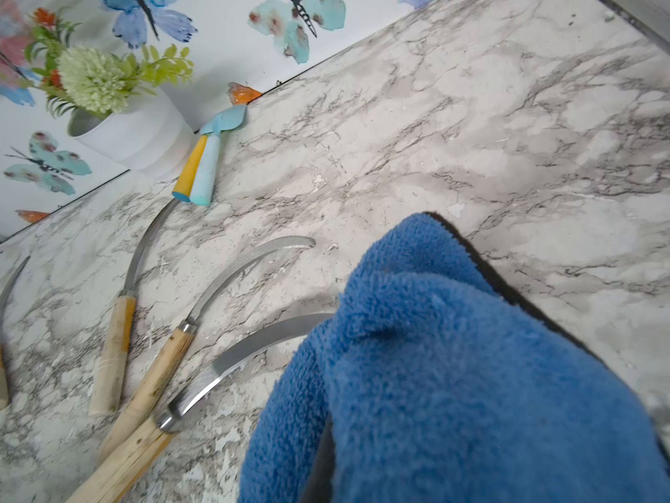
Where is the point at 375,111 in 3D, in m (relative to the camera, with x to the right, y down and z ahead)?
(0.052, -0.163, 0.347)

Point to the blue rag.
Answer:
(450, 370)

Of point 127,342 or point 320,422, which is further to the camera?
point 127,342

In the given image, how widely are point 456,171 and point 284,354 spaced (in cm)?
23.2

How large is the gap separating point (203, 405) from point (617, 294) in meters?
0.356

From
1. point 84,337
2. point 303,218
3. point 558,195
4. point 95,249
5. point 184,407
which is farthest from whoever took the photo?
point 95,249

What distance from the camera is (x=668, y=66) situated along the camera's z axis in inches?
8.74

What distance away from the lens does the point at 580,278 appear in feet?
0.631

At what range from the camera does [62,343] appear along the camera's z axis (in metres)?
0.416

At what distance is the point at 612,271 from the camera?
0.186 m

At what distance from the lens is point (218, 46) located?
0.440 m

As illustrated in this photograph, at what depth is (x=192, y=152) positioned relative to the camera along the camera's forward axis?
0.461 meters

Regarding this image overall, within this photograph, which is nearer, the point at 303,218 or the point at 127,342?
the point at 303,218

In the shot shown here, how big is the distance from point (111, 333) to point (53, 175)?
1.411 feet

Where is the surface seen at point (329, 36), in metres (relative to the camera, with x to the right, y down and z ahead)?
(-0.006, -0.311, 0.435)

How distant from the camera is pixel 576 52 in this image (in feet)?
0.865

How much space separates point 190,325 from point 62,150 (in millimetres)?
476

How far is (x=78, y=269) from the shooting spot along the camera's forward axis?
0.477m
